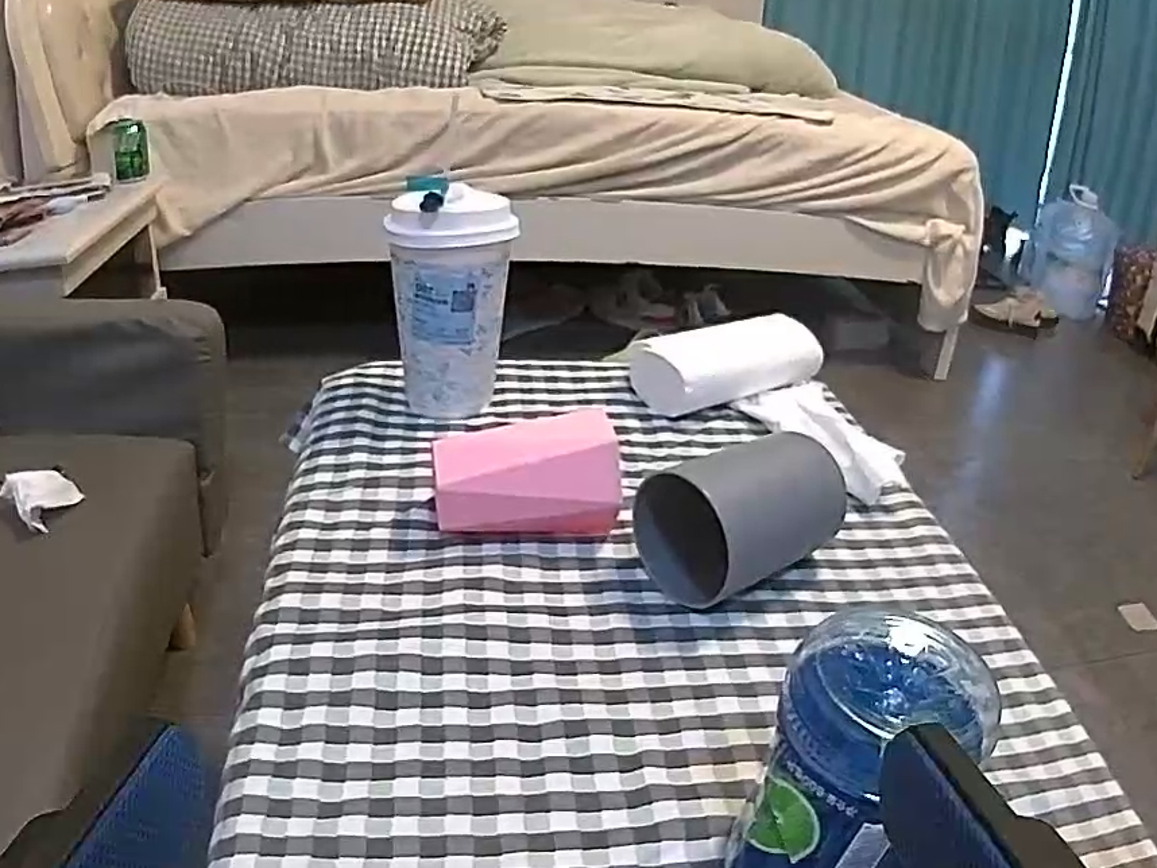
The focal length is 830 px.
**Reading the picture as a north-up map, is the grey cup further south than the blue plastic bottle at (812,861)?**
No

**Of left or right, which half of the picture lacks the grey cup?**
Left

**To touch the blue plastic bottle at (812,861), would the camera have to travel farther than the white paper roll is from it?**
No

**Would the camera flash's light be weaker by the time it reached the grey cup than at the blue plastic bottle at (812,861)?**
Yes

